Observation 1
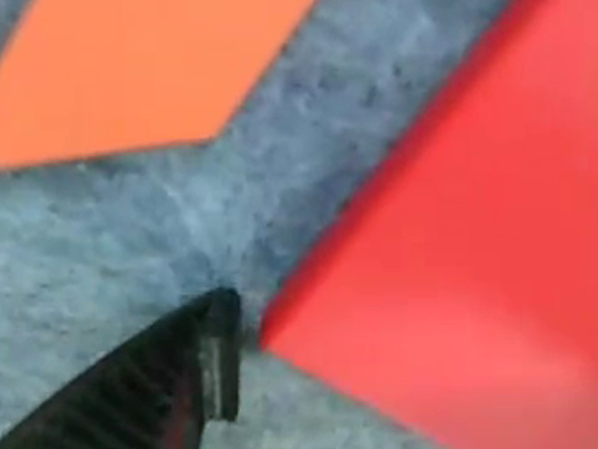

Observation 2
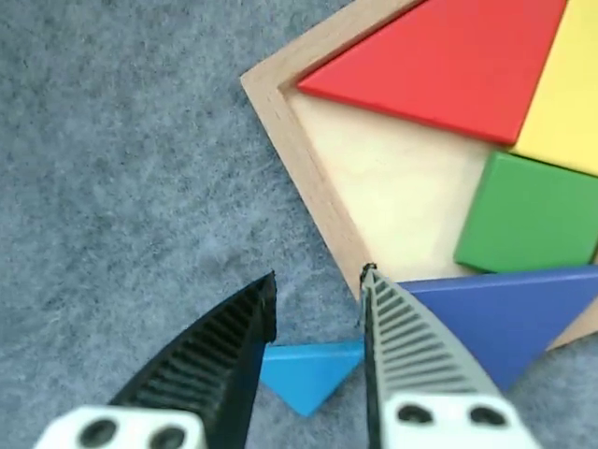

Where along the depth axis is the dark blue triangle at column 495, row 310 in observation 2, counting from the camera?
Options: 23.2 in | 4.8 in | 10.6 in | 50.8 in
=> 4.8 in
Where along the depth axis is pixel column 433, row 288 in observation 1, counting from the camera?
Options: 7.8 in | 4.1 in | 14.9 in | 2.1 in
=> 4.1 in
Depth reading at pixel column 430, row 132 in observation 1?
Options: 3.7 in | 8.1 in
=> 3.7 in
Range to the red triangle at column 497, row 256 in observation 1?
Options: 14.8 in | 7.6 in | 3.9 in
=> 3.9 in
